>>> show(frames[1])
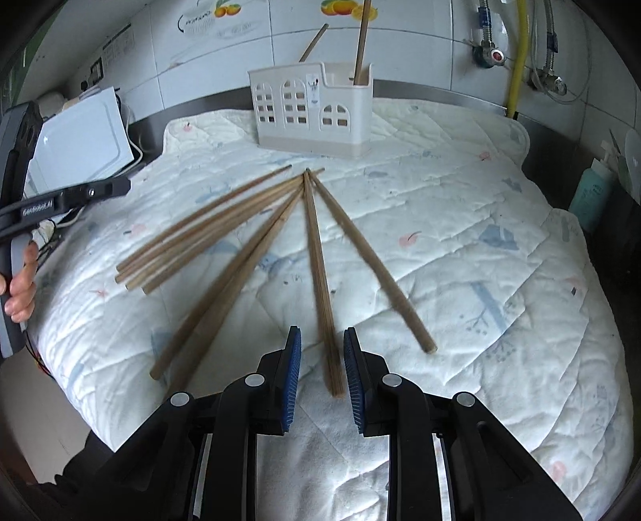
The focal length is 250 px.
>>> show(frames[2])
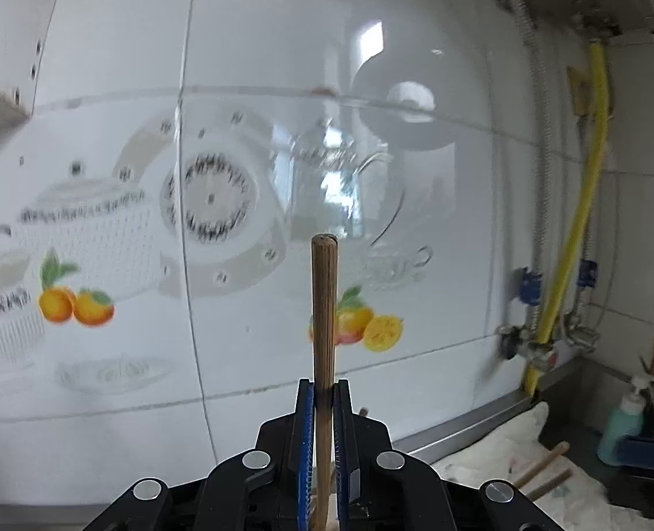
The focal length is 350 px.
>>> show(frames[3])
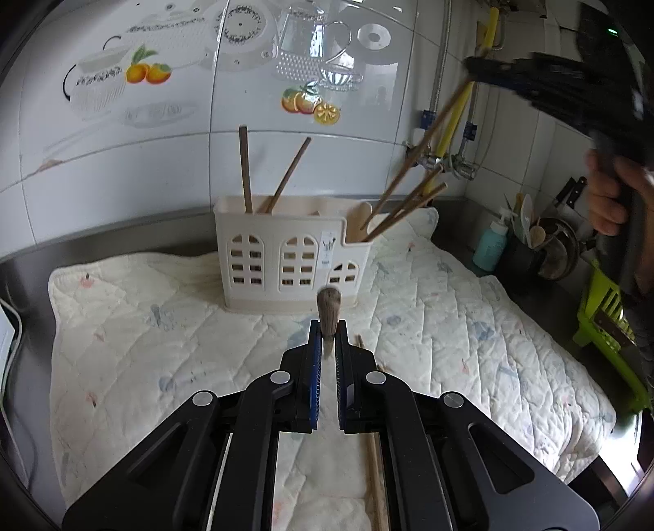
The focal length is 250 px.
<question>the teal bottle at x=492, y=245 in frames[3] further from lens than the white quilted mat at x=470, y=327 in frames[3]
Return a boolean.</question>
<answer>True</answer>
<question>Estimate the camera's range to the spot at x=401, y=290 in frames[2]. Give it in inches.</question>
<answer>The picture puts the spot at x=401, y=290 in frames[2] at a depth of 13.3 in.</answer>
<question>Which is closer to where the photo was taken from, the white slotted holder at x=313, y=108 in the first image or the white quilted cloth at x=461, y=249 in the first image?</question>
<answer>The white slotted holder at x=313, y=108 in the first image and the white quilted cloth at x=461, y=249 in the first image differ in depth, and the closer of them is the white quilted cloth.</answer>
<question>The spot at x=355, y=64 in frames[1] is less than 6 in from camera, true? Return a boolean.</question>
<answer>False</answer>
